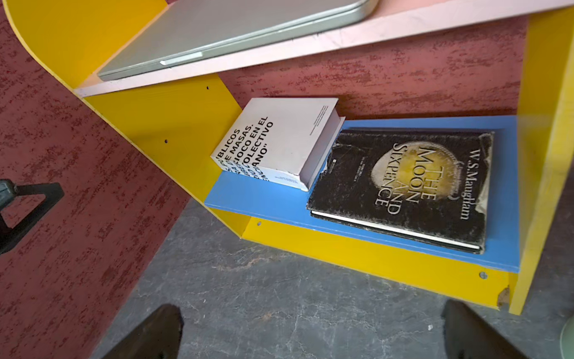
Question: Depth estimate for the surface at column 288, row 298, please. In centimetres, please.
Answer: About 52.9 centimetres.

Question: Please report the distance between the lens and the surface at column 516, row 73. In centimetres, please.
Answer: About 37.6 centimetres.

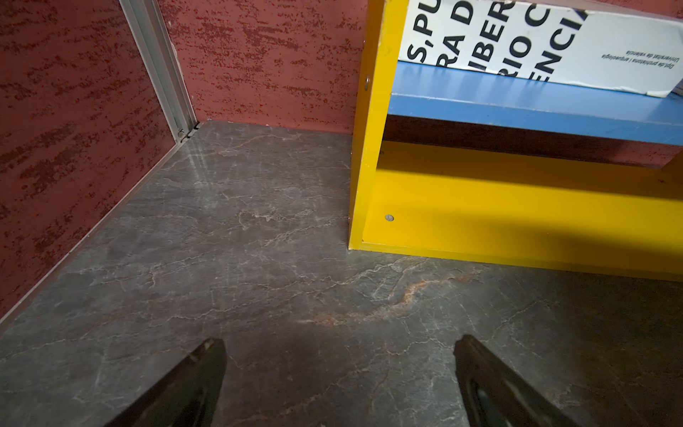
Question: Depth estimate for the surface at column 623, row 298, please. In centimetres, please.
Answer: About 23.0 centimetres.

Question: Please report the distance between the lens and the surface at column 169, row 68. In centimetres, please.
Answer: About 37.0 centimetres.

